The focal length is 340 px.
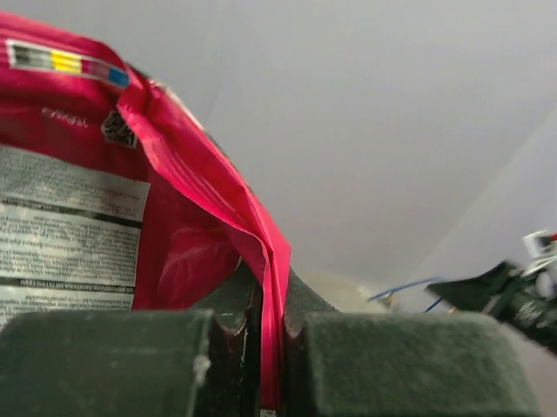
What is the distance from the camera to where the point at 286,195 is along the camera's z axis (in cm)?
83.8

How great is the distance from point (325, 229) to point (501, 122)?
20.12 inches

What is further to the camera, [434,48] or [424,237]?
[424,237]

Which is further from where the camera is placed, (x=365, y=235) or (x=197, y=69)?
(x=365, y=235)

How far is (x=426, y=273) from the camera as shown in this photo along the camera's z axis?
1.063 metres

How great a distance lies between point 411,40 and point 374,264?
64.5 cm

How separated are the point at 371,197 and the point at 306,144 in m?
0.254

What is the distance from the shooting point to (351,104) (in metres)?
0.732

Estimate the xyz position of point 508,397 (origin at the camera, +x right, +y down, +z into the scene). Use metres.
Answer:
(0.020, 0.016, 0.029)

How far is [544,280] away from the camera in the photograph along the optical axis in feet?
1.413

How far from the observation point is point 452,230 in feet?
3.324

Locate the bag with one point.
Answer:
(87, 216)

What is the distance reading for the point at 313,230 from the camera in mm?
926

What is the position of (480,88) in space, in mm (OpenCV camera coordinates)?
(474, -280, 766)

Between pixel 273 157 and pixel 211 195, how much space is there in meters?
0.668

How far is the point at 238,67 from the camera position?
0.641 m

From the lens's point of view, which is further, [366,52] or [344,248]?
[344,248]

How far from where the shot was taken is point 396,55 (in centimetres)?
68.4
